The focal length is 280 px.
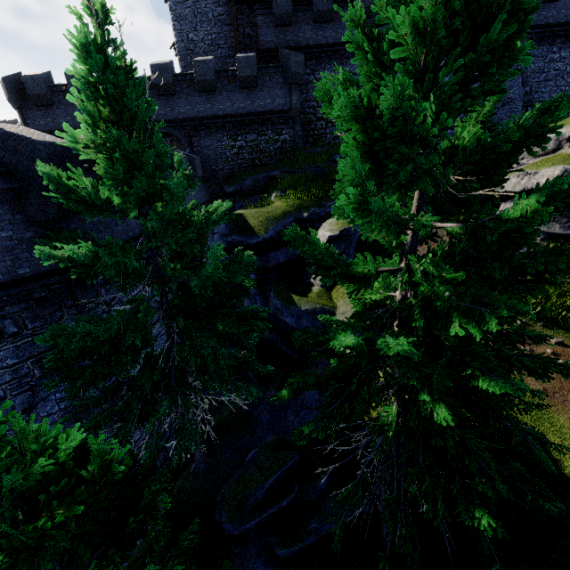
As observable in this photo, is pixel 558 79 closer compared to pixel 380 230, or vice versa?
pixel 380 230

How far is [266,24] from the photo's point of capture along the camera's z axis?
21578 mm

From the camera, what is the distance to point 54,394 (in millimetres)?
8430

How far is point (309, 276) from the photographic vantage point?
46.5 ft

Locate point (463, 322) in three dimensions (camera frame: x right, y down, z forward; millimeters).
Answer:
(2066, 438, 3297)

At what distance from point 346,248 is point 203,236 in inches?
288

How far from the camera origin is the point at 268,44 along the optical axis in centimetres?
2206

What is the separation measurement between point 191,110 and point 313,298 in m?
18.0

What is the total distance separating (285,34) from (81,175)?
23.2 metres

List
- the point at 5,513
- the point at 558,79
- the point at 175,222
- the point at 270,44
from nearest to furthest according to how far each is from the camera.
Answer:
the point at 5,513 < the point at 175,222 < the point at 270,44 < the point at 558,79

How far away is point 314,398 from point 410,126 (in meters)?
10.1

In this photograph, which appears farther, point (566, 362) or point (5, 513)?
point (566, 362)

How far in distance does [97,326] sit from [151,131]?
4407 mm

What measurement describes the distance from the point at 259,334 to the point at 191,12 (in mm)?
28770

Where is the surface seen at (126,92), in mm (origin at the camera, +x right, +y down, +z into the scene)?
(-3229, -3917, 5789)

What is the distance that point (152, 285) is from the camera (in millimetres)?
13562

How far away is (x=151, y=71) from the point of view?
19875mm

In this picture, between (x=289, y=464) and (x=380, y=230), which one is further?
(x=289, y=464)

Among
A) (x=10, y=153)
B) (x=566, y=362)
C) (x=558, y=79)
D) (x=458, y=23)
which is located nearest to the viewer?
(x=458, y=23)

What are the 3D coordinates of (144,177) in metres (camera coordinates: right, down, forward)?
(-2.82, -2.16, 5.74)

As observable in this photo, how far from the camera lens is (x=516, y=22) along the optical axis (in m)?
3.10

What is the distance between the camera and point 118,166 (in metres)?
5.43

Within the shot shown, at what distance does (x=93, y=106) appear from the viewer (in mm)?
5848
